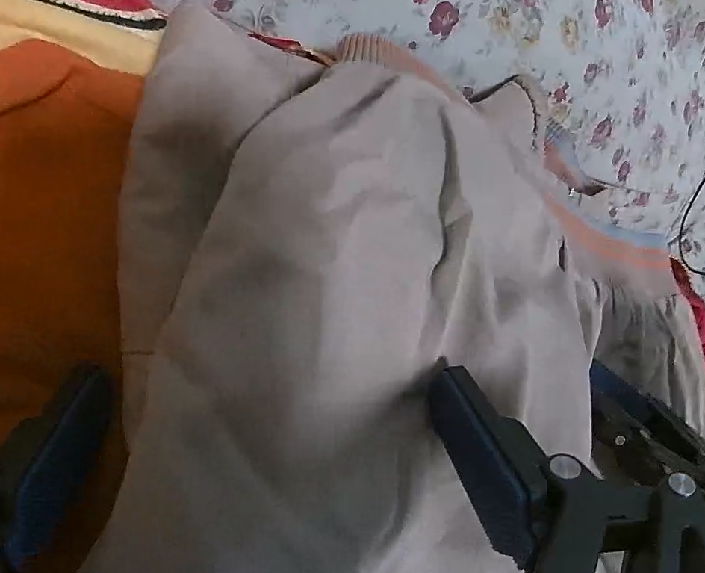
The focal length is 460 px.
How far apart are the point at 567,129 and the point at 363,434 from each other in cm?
30.9

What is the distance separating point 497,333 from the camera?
13.6cm

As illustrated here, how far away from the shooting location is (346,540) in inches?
3.47

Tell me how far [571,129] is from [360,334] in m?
0.30

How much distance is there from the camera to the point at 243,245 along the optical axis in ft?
0.33

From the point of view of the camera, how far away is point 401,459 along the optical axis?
0.10 meters

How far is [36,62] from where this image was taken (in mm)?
120

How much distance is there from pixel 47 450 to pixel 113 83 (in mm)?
133

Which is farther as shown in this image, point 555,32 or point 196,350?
point 555,32

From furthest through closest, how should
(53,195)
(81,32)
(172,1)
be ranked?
(172,1) → (81,32) → (53,195)

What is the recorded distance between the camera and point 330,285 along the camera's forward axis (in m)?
0.10

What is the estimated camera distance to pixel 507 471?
0.08 meters

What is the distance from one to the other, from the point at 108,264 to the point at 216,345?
0.05 metres

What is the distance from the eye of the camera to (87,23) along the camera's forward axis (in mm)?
139

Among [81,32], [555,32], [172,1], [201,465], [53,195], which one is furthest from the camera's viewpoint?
[555,32]

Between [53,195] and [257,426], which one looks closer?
[257,426]

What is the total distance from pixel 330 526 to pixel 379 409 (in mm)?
29

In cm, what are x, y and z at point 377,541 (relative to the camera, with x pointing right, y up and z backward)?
(0.8, -5.7, -9.2)

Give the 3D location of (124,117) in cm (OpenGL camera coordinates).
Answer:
(-7.9, 5.9, -14.0)

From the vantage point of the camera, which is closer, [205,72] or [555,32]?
[205,72]

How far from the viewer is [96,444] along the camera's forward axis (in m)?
0.09

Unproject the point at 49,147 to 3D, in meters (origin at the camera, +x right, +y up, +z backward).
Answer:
(-0.094, 0.043, -0.117)

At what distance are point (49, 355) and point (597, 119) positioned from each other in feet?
1.26
